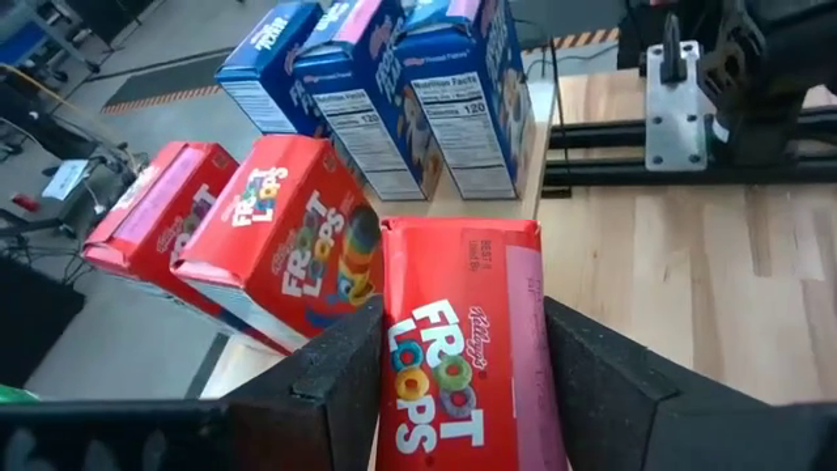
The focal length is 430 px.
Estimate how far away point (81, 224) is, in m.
2.487
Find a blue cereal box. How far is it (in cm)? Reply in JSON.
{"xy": [458, 47], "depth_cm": 19.5}
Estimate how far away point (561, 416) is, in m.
0.088
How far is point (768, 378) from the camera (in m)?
0.297
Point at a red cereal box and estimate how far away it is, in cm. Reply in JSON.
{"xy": [468, 410], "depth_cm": 8.4}
